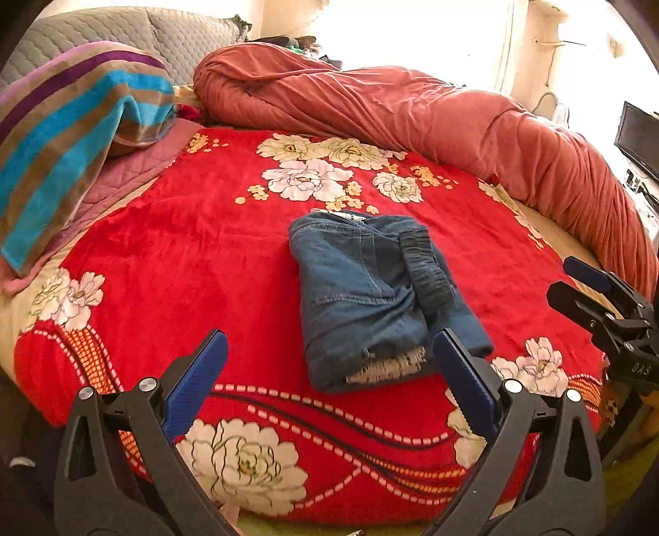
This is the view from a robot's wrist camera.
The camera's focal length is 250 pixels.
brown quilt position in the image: Not in frame
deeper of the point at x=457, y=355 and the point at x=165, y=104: The point at x=165, y=104
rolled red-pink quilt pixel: x=412, y=111
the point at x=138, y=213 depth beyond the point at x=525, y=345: 7 centimetres
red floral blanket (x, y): x=185, y=248
